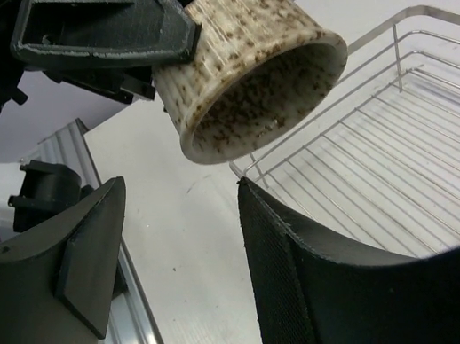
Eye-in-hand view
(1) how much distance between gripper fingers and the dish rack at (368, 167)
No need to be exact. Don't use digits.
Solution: Thirty-six centimetres.
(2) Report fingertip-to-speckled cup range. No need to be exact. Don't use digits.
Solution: Five centimetres.
